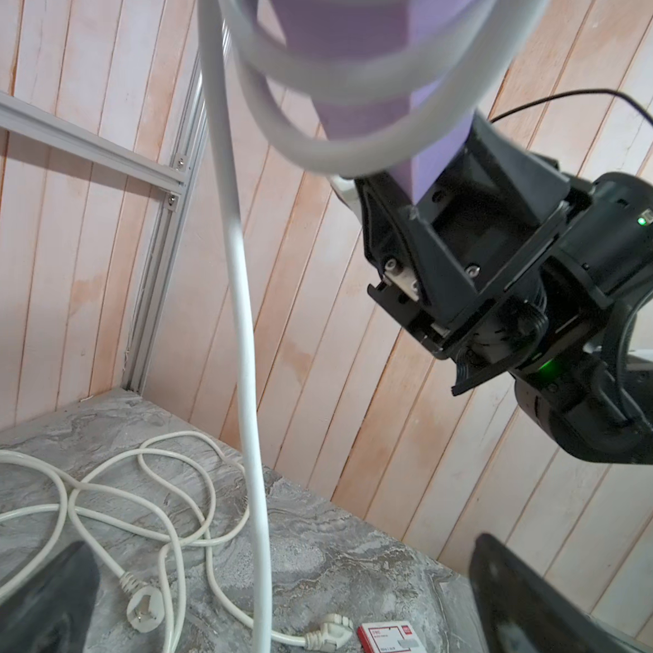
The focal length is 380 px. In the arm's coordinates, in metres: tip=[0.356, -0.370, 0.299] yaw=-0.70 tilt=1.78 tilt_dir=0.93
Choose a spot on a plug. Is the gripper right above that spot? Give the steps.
Plug: pixel (325, 641)
Where the gripper would land: (285, 553)
Gap right in the picture ≈ 0.127 m
Gap up in the picture ≈ 0.218 m (as if seen from straight overhead; perspective puts the point's pixel below the landing spot)
Picture right, in the arm's axes = (cos(yaw), sin(yaw)) = (cos(-0.70), sin(-0.70)) = (0.765, -0.644)
Picture up, in the arm's axes = (-sin(yaw), cos(yaw)) = (0.644, 0.765)
Move = gap right × picture right + gap up × picture up = 0.127 × (0.765, -0.644) + 0.218 × (0.644, 0.765) = (0.238, 0.085) m
New position = tip + move = (0.356, -0.370) + (0.238, 0.085) = (0.594, -0.285) m
Length of the move = √(0.238² + 0.085²) = 0.253 m
Lined up (within 0.02 m)? 0.253 ≥ 0.02, so no
